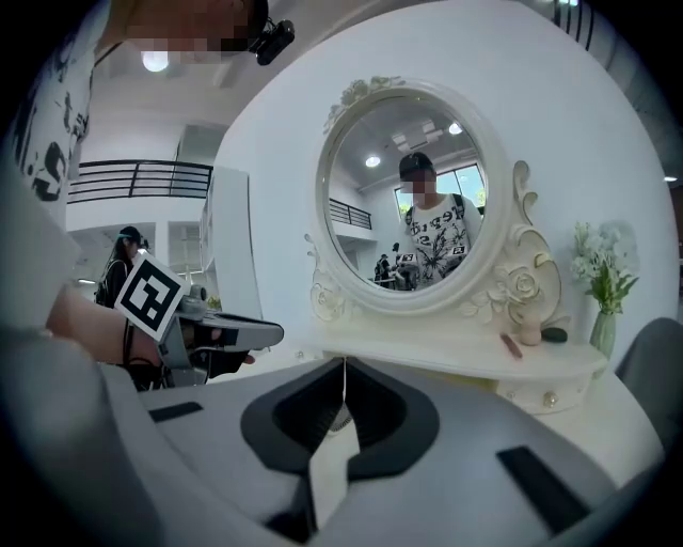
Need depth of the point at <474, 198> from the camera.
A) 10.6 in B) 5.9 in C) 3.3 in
A
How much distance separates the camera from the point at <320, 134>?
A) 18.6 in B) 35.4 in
A
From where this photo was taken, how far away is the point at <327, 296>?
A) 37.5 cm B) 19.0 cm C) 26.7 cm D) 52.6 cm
D
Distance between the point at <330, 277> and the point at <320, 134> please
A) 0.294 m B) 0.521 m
B
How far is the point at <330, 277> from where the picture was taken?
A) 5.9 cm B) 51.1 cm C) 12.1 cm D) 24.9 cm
B
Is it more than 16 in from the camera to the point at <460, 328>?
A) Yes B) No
B
